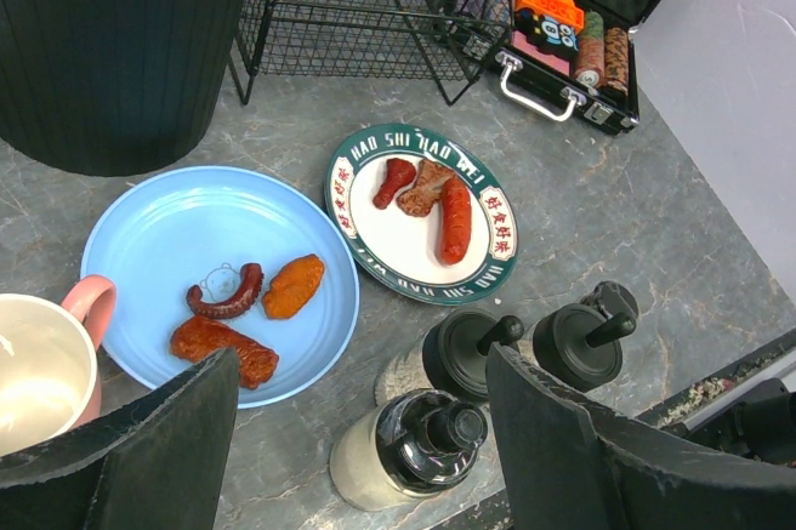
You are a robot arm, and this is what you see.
Q: Which side edge of the image is the pink handle not close to, right or left?
A: right
Q: Would pulling the pink handle toward the shaker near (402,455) mean dragging it to the right in the image?
A: yes
